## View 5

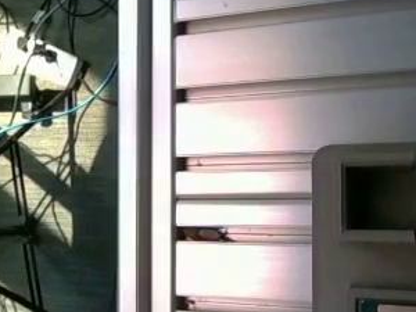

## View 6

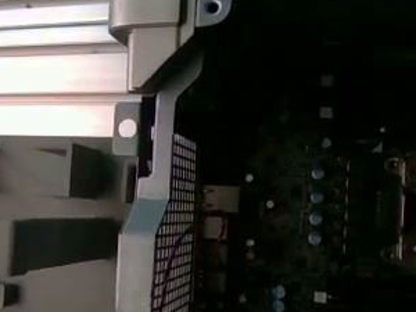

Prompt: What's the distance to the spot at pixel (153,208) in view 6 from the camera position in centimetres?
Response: 23.5 centimetres

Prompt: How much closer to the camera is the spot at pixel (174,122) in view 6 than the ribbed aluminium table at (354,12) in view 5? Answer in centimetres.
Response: 7.2 centimetres

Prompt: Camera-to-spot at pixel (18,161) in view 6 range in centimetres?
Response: 39.6 centimetres

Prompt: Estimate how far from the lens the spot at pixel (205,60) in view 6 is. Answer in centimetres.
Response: 24.3 centimetres

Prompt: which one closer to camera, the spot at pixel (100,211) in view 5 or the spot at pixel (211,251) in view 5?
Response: the spot at pixel (211,251) in view 5

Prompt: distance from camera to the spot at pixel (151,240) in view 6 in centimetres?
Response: 22.5 centimetres

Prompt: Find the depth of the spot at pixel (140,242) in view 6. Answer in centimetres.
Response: 22.5 centimetres

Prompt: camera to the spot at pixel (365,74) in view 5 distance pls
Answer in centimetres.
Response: 30.8 centimetres

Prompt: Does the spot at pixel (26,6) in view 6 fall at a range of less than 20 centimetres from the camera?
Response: no

